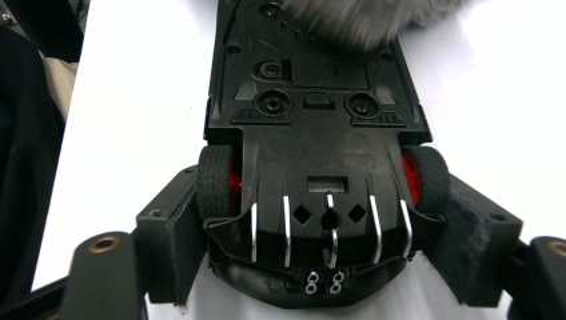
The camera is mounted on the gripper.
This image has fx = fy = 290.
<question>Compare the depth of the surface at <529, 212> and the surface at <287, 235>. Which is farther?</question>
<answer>surface at <529, 212></answer>
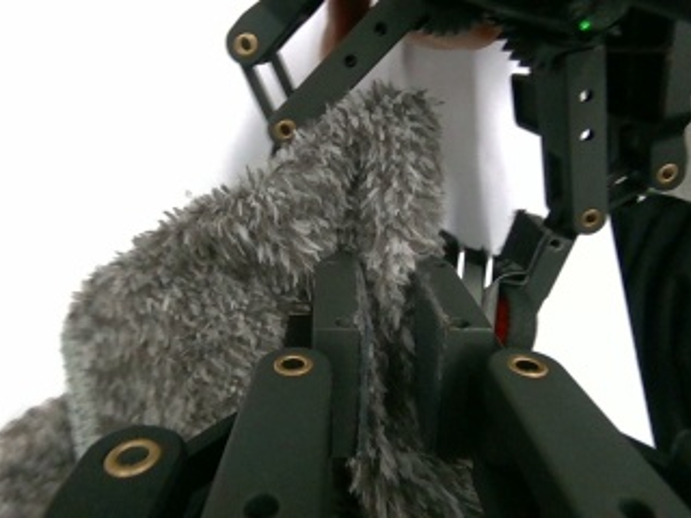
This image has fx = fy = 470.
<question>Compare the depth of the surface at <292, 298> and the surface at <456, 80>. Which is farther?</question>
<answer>surface at <456, 80></answer>
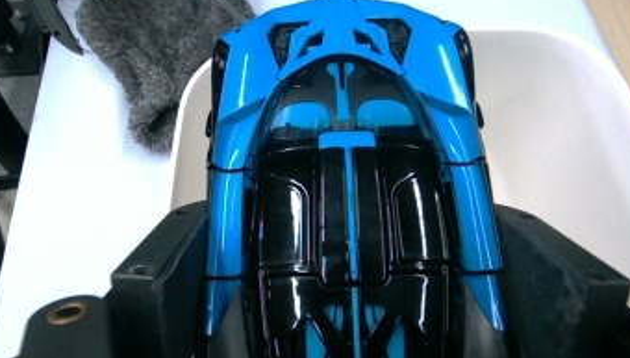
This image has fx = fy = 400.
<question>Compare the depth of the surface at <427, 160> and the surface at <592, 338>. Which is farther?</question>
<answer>surface at <427, 160></answer>
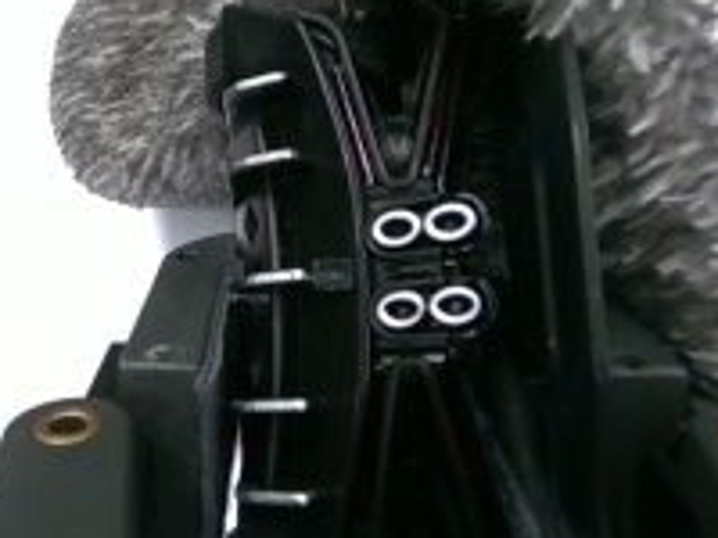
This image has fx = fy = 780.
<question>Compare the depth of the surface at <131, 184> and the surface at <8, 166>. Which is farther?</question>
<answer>surface at <8, 166></answer>
